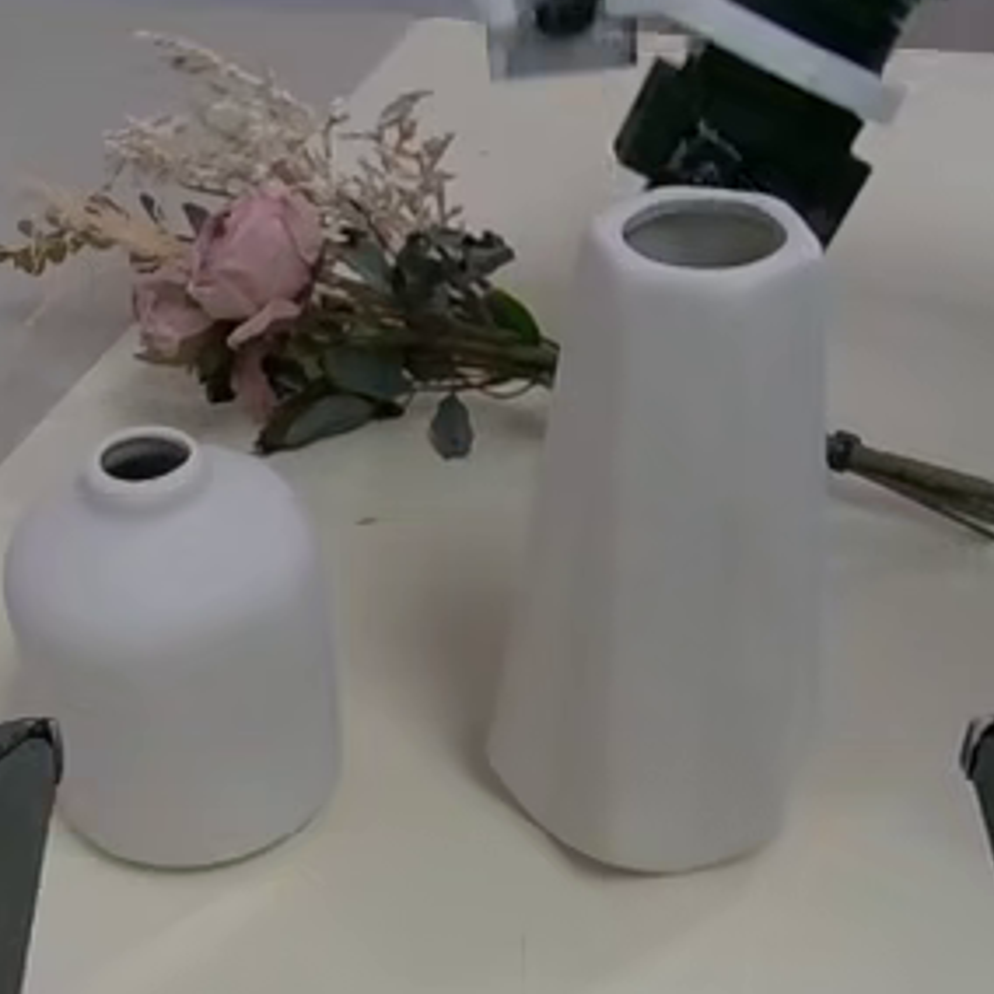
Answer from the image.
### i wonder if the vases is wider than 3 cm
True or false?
True.

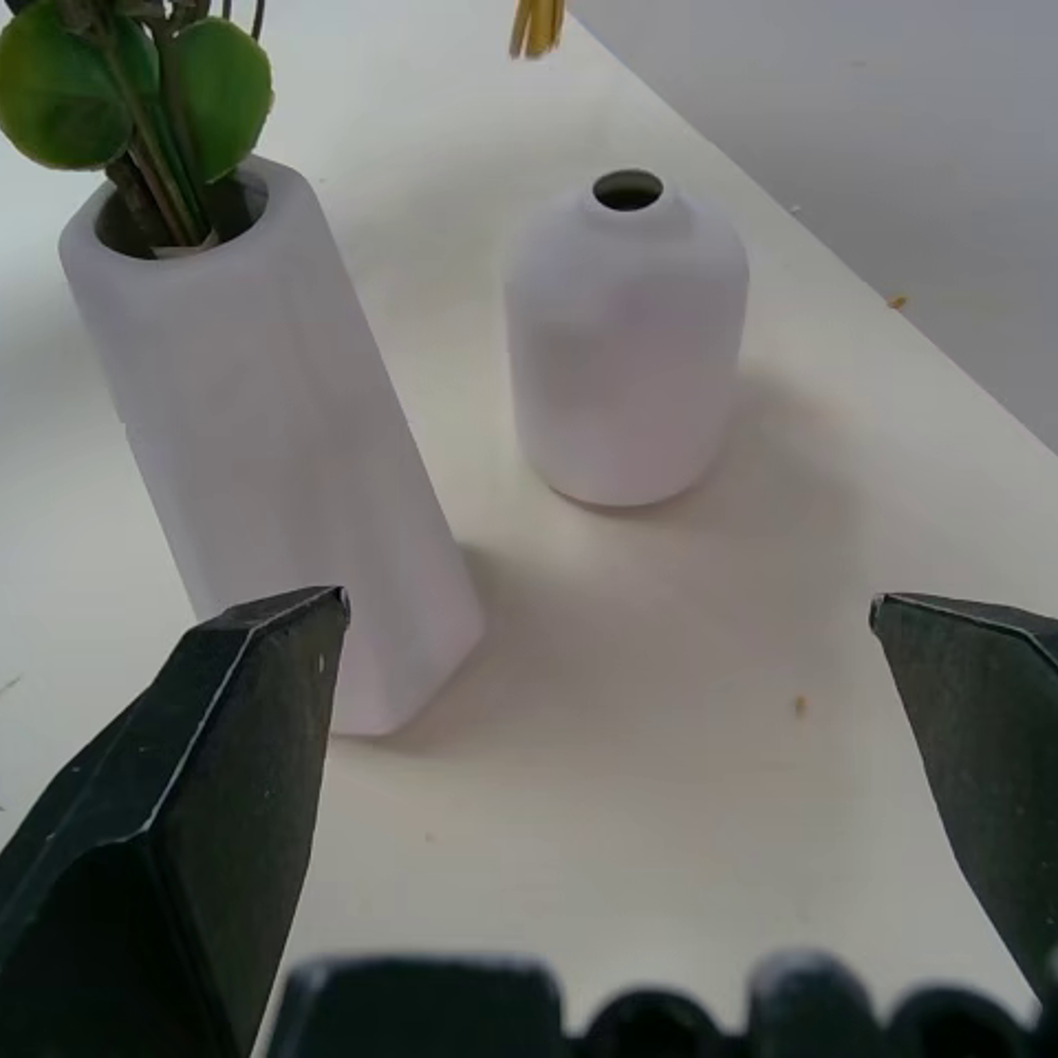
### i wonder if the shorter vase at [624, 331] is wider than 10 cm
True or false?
False.

